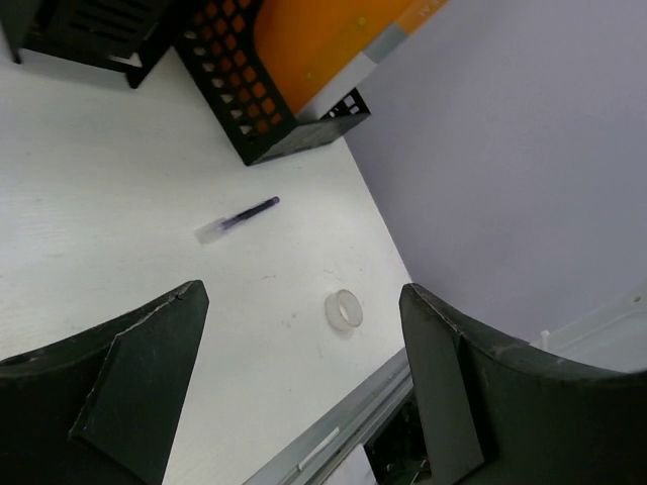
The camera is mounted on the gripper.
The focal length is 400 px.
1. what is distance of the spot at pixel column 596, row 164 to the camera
608 millimeters
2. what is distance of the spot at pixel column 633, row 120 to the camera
579 millimeters
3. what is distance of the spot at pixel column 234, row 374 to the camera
348 millimeters
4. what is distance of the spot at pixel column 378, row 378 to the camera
512 millimeters
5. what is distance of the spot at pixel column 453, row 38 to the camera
693 millimeters
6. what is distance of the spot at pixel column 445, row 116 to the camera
717 millimeters
